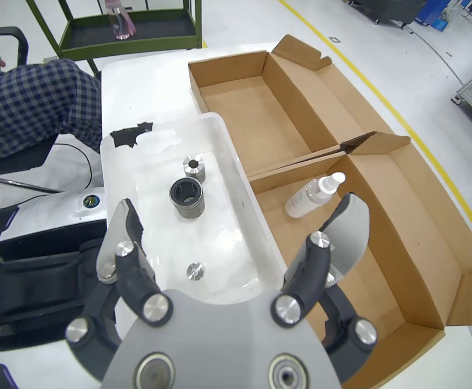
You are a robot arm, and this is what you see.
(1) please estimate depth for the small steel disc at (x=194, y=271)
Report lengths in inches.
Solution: roughly 10.0 in
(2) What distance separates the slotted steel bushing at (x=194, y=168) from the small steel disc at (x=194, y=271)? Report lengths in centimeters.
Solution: roughly 16.4 cm
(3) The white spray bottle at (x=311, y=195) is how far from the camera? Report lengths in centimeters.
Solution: roughly 25.1 cm
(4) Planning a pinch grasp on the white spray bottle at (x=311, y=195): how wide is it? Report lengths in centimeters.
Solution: roughly 4.0 cm
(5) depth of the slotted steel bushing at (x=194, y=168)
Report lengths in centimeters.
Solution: roughly 30.9 cm
